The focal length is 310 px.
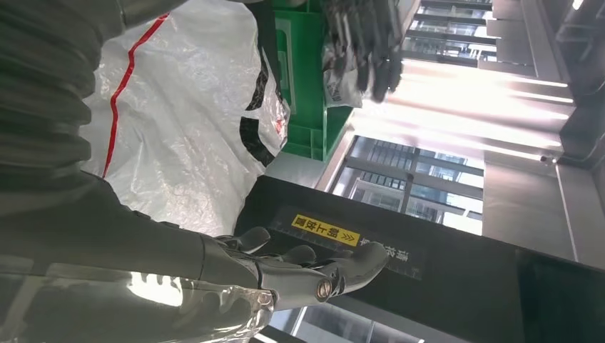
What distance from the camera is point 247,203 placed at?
438 millimetres

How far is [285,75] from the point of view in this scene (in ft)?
1.774

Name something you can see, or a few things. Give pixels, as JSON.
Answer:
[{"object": "black column", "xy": [399, 258]}]
